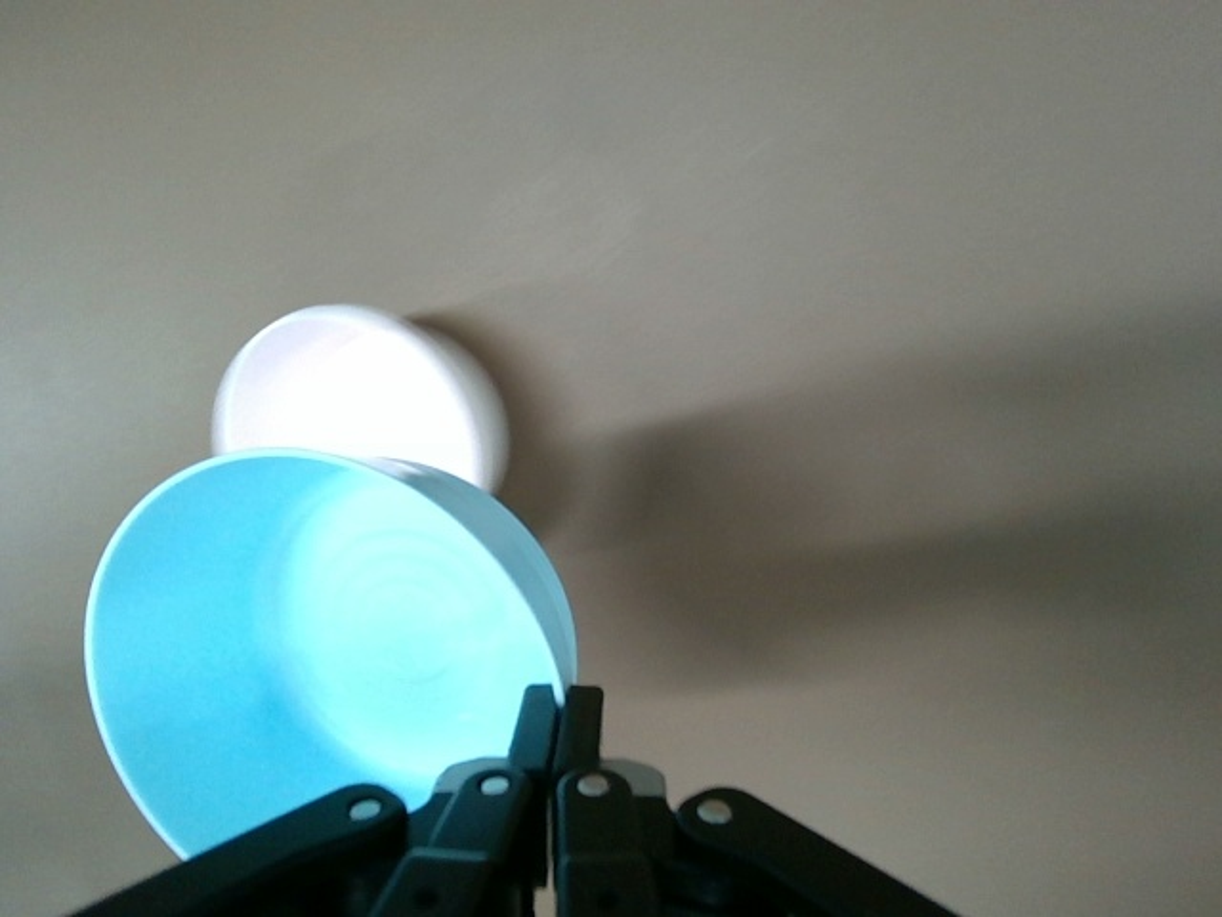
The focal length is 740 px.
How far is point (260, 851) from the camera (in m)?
0.10
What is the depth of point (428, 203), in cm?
30.7
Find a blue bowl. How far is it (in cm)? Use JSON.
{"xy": [312, 621], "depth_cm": 20.1}
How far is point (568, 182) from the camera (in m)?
0.29
